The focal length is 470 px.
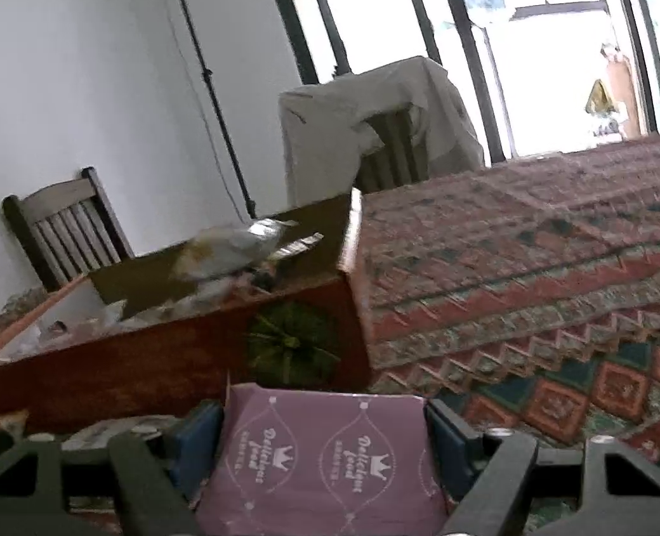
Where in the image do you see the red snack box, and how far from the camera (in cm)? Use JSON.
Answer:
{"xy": [170, 366], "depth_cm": 26.5}

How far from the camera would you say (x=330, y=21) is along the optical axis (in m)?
1.858

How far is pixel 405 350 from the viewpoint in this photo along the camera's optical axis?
0.955ft

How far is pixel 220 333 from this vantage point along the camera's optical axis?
25.4cm

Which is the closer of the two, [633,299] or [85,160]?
[633,299]

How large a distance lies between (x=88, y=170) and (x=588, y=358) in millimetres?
1354

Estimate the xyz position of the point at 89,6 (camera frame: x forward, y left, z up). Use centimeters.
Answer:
(137.8, 87.6, 98.2)

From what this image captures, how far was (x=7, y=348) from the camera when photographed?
0.350m

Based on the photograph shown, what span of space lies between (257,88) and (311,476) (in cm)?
201.1

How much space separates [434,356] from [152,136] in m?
1.738

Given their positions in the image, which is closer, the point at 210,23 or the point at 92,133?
the point at 92,133

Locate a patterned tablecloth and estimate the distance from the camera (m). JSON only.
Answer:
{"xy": [607, 297], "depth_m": 0.270}

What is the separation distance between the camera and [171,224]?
173.0cm

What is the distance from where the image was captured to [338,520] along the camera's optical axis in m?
0.094

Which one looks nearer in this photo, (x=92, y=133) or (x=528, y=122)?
(x=92, y=133)

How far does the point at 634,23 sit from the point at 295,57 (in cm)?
166.5

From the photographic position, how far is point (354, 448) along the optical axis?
109 millimetres

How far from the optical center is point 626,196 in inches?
16.75

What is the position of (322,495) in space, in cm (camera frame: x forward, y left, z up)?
(9.9, 0.2, -5.2)

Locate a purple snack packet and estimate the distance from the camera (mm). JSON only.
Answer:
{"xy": [322, 464], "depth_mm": 105}
